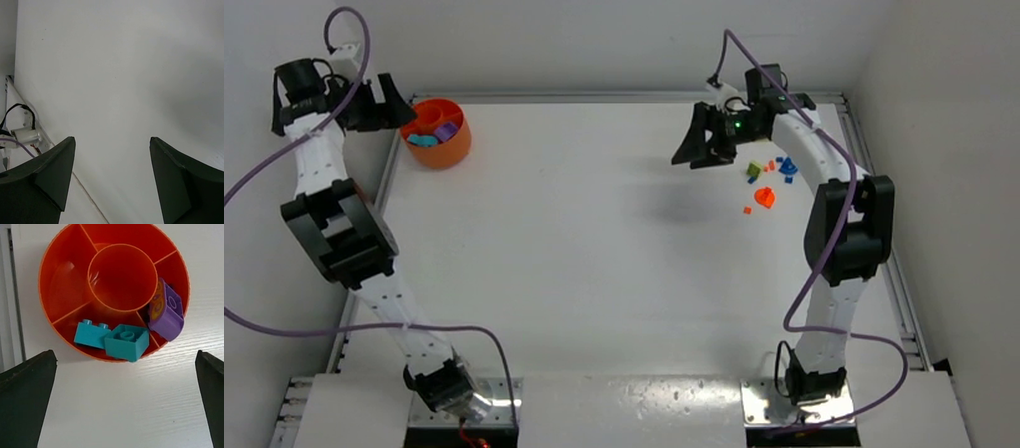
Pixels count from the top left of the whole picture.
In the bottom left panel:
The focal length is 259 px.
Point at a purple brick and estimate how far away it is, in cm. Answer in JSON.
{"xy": [168, 317], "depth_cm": 23.1}
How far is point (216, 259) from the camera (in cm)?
38.8
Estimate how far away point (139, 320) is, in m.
0.25
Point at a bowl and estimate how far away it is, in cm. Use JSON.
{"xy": [64, 233], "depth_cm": 24.7}
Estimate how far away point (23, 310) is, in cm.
31.5
